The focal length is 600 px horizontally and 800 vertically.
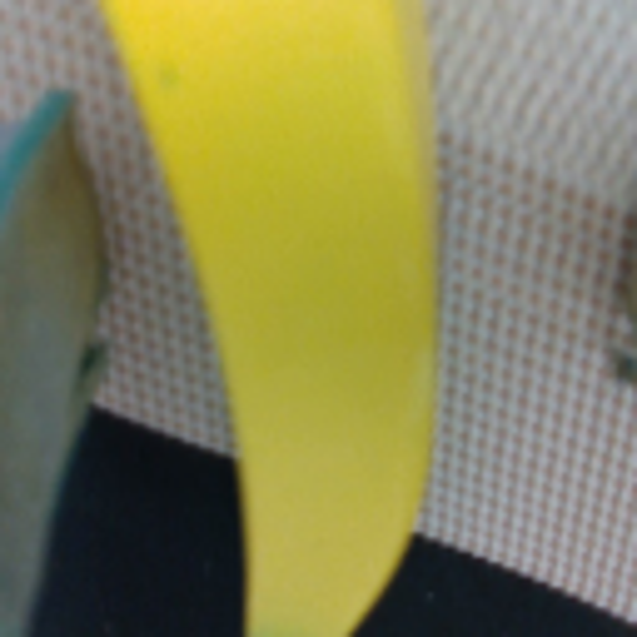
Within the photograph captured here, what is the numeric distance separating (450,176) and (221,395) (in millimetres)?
39

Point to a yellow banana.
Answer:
(311, 301)

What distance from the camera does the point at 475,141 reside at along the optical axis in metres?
0.06

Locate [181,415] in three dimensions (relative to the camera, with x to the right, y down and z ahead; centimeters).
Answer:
(-1.9, 1.0, 8.6)

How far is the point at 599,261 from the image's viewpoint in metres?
0.07

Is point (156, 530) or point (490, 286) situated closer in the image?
point (490, 286)

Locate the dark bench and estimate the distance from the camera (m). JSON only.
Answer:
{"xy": [151, 534], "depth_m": 0.094}

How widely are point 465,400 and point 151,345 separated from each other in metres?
0.04

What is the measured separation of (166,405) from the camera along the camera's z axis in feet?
0.28

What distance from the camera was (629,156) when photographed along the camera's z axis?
0.06 m

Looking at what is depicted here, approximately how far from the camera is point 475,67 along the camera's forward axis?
6.1cm

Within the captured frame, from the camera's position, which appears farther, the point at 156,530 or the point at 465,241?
the point at 156,530

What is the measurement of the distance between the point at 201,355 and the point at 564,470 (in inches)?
1.94

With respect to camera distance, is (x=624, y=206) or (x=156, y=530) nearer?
(x=624, y=206)

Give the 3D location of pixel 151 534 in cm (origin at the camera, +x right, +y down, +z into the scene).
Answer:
(-2.5, 2.4, 9.4)

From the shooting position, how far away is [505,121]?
0.206 feet

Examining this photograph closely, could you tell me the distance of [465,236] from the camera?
6.8 centimetres

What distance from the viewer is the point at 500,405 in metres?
0.08
